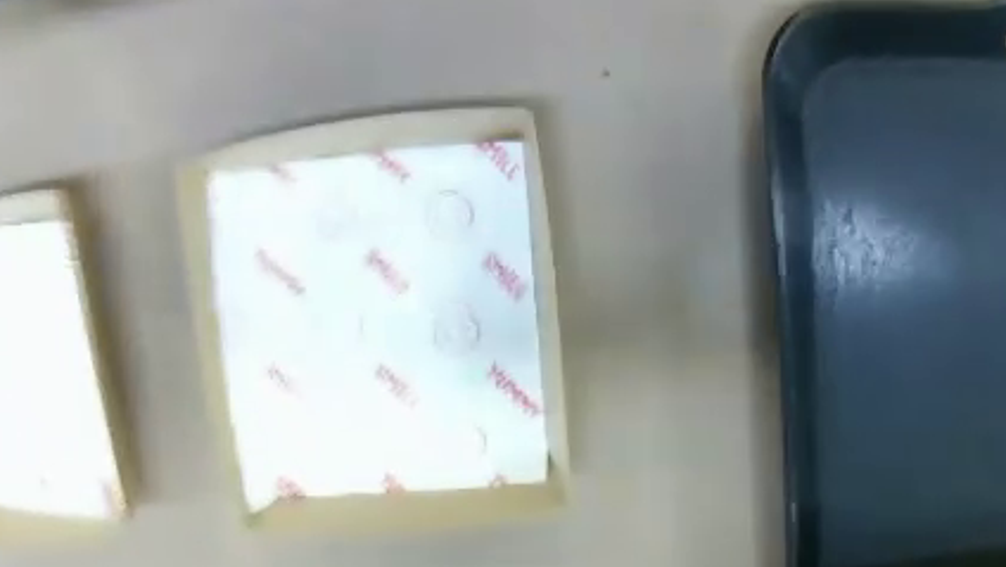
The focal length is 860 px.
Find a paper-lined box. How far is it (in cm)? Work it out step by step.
Pixel: (368, 257)
Edges: (354, 119), (401, 524)
Span in pixels = √((401 - 354)² + (524 - 119)²) = 408 px
Physical span ≈ 16.1 cm
Depth = focal length × physical span / span in pixels = 860 × 16.1 / 408 = 33.9 cm
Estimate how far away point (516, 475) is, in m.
0.340
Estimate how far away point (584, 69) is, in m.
0.295
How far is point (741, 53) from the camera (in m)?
0.292
